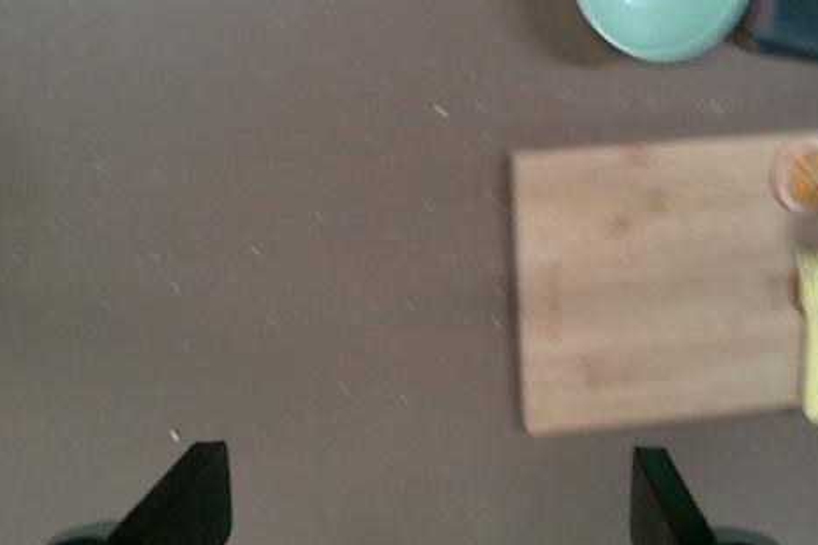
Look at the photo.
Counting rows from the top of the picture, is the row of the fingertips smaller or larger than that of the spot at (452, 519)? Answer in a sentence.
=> The row number is smaller for the fingertips.
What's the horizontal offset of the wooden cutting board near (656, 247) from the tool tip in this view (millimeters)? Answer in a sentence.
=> My estimate is 152 millimeters to the right.
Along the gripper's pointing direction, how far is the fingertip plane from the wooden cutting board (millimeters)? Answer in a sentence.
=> It's 374 millimeters.
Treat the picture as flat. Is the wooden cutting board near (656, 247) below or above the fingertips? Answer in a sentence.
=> The wooden cutting board near (656, 247) appears above the fingertips in the picture.
